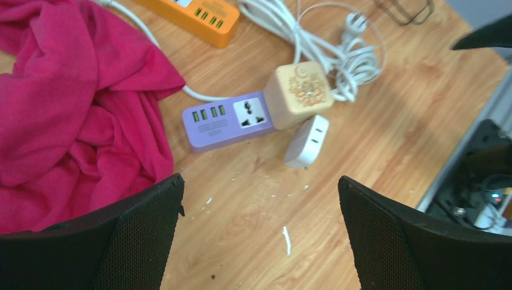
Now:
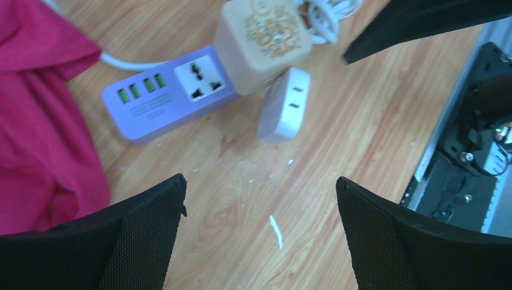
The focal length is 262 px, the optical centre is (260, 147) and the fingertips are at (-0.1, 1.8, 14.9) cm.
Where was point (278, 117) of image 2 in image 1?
[302, 147]
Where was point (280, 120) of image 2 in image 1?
[303, 150]
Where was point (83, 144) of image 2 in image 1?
[165, 144]
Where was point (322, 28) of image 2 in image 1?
[344, 90]
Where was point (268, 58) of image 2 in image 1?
[302, 106]
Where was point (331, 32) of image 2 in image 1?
[351, 94]
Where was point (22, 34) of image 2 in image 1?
[146, 69]
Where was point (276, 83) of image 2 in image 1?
[304, 124]
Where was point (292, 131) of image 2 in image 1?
[311, 159]
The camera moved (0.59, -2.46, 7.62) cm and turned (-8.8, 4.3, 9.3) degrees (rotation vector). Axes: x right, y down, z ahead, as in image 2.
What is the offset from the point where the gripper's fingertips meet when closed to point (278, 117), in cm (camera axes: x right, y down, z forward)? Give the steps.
In image 1: (302, 147)
Lens distortion: small
With the camera's turn undone = (302, 147) rotated by (8.8, -4.3, -9.3) degrees = (279, 102)
Parallax in y = 102 - 117 = -15 px
Pixels from centre = 102 - 147 = -45 px
Depth = (focal length * move down - pixels from centre * move ahead) / parallax = (262 * (-2.46) - (-45) * 7.62) / (-15) = (-644.52 - (-342.9)) / (-15) = -301.62 / (-15) = 20.1 cm
Right of the camera = (x - centre x) * depth / focal length = (278 - 260) * 20.1 / 262 = 1.4 cm
Down from the camera = (y - centre y) * depth / focal length = (117 - 147) * 20.1 / 262 = -2.3 cm
Offset = (right, down, depth) - fingertips = (1.4, -2.3, 20.1) - (-0.1, 1.8, 14.9) = (1.5, -4.1, 5.2) cm
Would the fingertips close on that exact spot? no
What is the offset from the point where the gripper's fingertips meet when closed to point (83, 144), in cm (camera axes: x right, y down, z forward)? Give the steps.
In image 1: (165, 144)
Lens distortion: small
With the camera's turn undone = (165, 144) rotated by (8.8, -4.3, -9.3) degrees = (139, 121)
Parallax in x = 139 - 83 = 56 px
Pixels from centre = 139 - 260 = -121 px
Depth = (focal length * move right - pixels from centre * move ahead) / parallax = (262 * 0.59 - (-121) * 7.62) / 56 = (154.58 - (-922.02)) / 56 = 1076.6 / 56 = 19.2 cm
Right of the camera: about -13.1 cm
Down from the camera: about -0.2 cm
Offset = (right, down, depth) - fingertips = (-13.1, -0.2, 19.2) - (-0.1, 1.8, 14.9) = (-13.0, -2.0, 4.3) cm
Would the fingertips close on that exact spot? no
